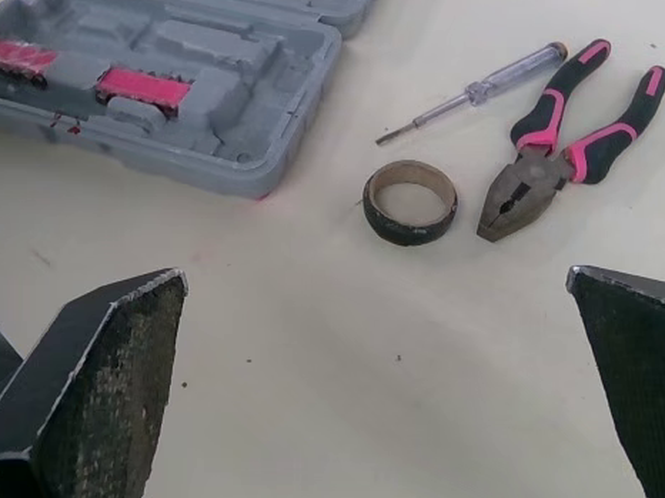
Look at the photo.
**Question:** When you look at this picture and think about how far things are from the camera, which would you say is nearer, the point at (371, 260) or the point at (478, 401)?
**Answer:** point at (478, 401)

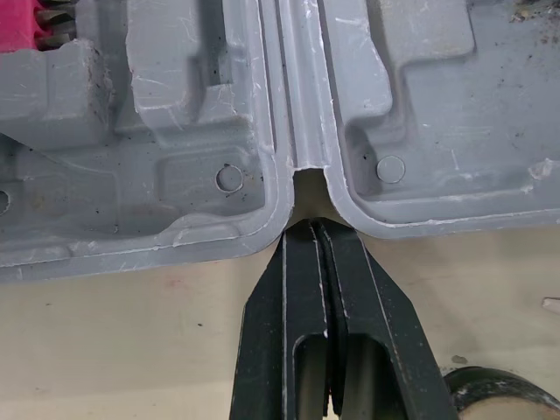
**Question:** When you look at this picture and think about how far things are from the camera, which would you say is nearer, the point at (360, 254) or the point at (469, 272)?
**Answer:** point at (360, 254)

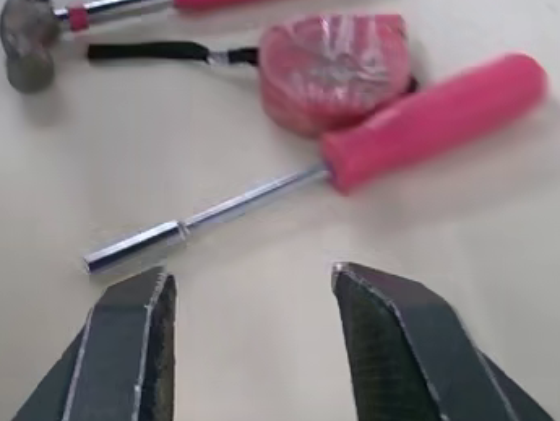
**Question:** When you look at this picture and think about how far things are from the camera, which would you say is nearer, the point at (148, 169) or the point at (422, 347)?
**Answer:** point at (422, 347)

